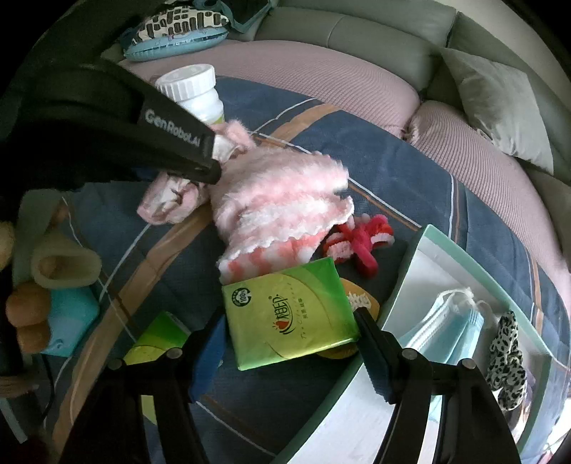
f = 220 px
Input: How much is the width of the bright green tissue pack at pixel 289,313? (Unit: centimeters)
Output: About 6.1 centimeters
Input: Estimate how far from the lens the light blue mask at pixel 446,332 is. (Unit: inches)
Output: About 4.5 inches
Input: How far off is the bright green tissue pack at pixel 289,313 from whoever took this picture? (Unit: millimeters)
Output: About 102 millimeters
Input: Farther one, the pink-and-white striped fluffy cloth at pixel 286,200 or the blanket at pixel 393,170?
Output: The blanket
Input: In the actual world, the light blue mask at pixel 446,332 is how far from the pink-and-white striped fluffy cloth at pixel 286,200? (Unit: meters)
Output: About 0.139 meters
